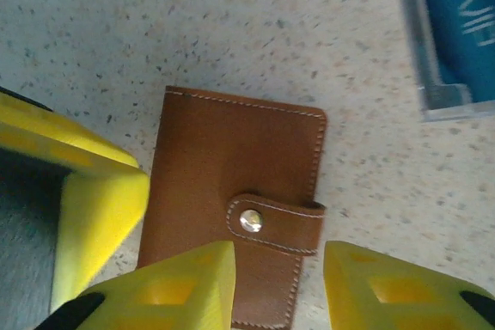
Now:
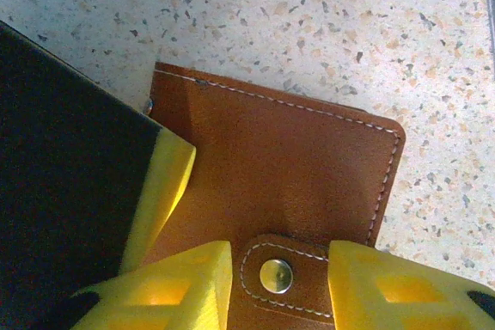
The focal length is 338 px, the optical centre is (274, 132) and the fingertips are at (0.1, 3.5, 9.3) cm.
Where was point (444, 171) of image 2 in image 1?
[382, 153]
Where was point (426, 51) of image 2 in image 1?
[363, 67]
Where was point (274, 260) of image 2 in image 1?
[249, 210]
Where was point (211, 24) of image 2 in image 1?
[210, 59]
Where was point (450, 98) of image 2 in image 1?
[383, 100]
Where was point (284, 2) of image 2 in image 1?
[259, 40]
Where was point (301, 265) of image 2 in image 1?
[268, 213]
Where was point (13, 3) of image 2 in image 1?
[81, 53]
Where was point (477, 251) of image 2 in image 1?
[411, 211]
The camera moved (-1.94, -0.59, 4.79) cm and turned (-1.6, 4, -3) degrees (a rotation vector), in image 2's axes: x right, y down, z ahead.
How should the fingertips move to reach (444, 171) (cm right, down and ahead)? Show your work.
Match in image 1: (382, 153)
Lens distortion: small
Corrected for the turn = (382, 153) rotated by (1.6, -4, 3) degrees = (355, 148)
Disparity in x = 355 - 444 = -89 px
Pixels from centre = 355 - 274 = 81 px
Depth = (focal length * move right - pixels from centre * move ahead) / disparity = (338 * (-1.94) - 81 * 4.79) / (-89) = (-655.72 - 387.99) / (-89) = -1043.71 / (-89) = 11.7 cm
Right of the camera = (x - centre x) * depth / focal length = (444 - 274) * 11.7 / 338 = 5.9 cm
Down from the camera = (y - centre y) * depth / focal length = (171 - 132) * 11.7 / 338 = 1.3 cm
Offset = (right, down, depth) - fingertips = (5.9, 1.3, 11.7) - (0.1, 3.5, 9.3) = (5.8, -2.2, 2.4) cm
Would closing now pinch that exact spot? no
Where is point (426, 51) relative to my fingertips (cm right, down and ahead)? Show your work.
Match in image 1: (363, 67)
Lens distortion: small
Corrected for the turn = (363, 67) rotated by (1.6, -4, 3) degrees = (342, 62)
Disparity in x = 342 - 426 = -84 px
Pixels from centre = 342 - 274 = 68 px
Depth = (focal length * move right - pixels from centre * move ahead) / disparity = (338 * (-1.94) - 68 * 4.79) / (-84) = (-655.72 - 325.72) / (-84) = -981.44 / (-84) = 11.7 cm
Right of the camera = (x - centre x) * depth / focal length = (426 - 274) * 11.7 / 338 = 5.3 cm
Down from the camera = (y - centre y) * depth / focal length = (51 - 132) * 11.7 / 338 = -2.8 cm
Offset = (right, down, depth) - fingertips = (5.3, -2.8, 11.7) - (0.1, 3.5, 9.3) = (5.2, -6.3, 2.4) cm
Would closing now pinch that exact spot? no
